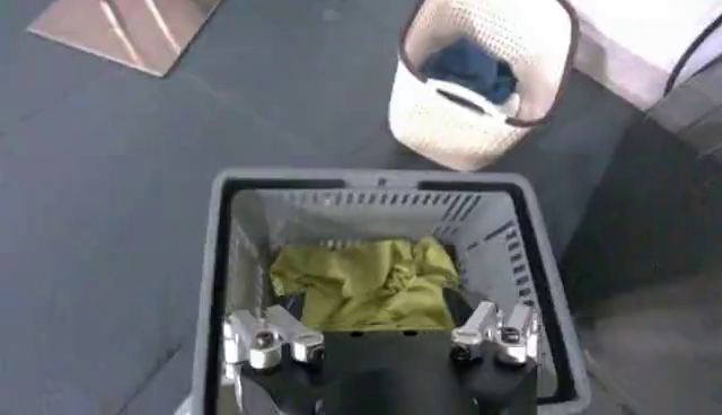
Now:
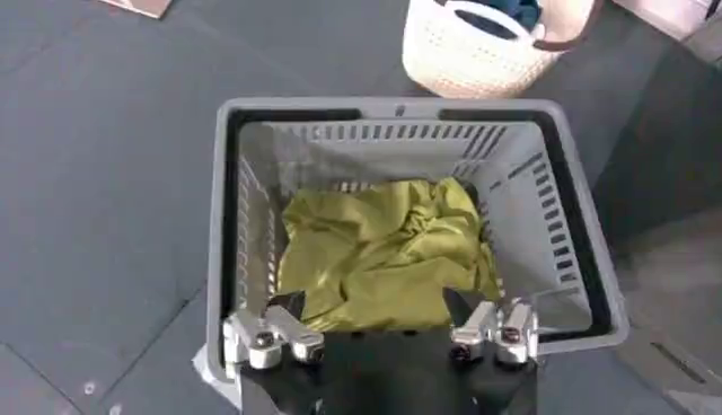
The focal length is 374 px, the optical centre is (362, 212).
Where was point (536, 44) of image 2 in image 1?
[508, 120]
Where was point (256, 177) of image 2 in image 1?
[246, 236]
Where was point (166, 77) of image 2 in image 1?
[167, 132]
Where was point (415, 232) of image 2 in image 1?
[396, 290]
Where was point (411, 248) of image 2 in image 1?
[392, 306]
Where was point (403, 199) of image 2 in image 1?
[385, 257]
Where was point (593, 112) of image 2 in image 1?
[566, 174]
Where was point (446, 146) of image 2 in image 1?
[425, 211]
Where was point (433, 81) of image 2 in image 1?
[417, 145]
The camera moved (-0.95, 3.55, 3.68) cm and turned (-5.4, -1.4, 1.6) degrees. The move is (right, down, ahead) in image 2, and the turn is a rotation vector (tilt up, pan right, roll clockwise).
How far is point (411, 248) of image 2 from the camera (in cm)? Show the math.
Same point in image 1: (392, 306)
Lens distortion: small
Corrected for the turn = (392, 306) rotated by (5.4, 1.4, -1.6) degrees = (403, 268)
Shift in y = 268 - 248 = 20 px
Pixels from centre = 268 - 212 = 56 px
Depth = (focal length * move down - pixels from centre * move ahead) / shift = (374 * 3.55 - 56 * 3.68) / 20 = (1327.7 - 206.08) / 20 = 1121.62 / 20 = 56.1 cm
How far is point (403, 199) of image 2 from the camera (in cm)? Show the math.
Same point in image 1: (385, 257)
Lens distortion: small
Corrected for the turn = (385, 257) rotated by (5.4, 1.4, -1.6) degrees = (395, 221)
Shift in y = 221 - 199 = 22 px
Pixels from centre = 221 - 212 = 9 px
Depth = (focal length * move down - pixels from centre * move ahead) / shift = (374 * 3.55 - 9 * 3.68) / 22 = (1327.7 - 33.12) / 22 = 1294.58 / 22 = 58.8 cm
